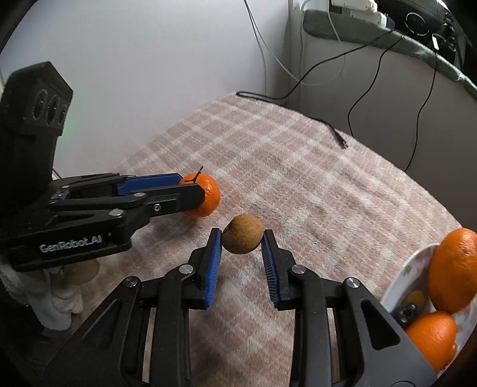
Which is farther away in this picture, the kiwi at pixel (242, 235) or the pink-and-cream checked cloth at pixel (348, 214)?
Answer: the pink-and-cream checked cloth
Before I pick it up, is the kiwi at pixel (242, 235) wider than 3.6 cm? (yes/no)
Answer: no
